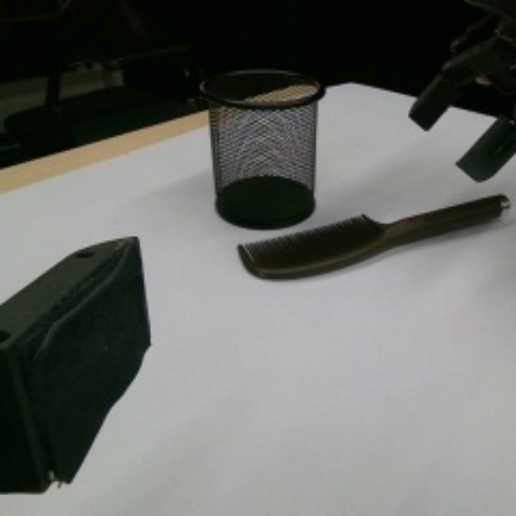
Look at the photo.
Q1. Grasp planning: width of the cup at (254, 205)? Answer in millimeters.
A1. 75 mm

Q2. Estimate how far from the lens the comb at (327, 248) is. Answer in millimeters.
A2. 336 mm

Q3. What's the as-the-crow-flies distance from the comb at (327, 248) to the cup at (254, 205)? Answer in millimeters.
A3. 66 mm

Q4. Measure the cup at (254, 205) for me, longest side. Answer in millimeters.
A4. 128 mm

